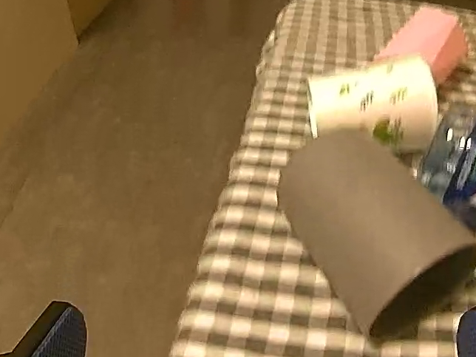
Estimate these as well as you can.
Measured across, the grey cup seen at (391, 251) comes to 6.4 cm.
From the lens, the grey cup seen at (391, 251) is about 18.9 cm away.
The camera is separated from the pink box seen at (432, 34) by 35.4 cm.
The pink box seen at (432, 34) and the grey cup seen at (391, 251) are 24.1 cm apart.
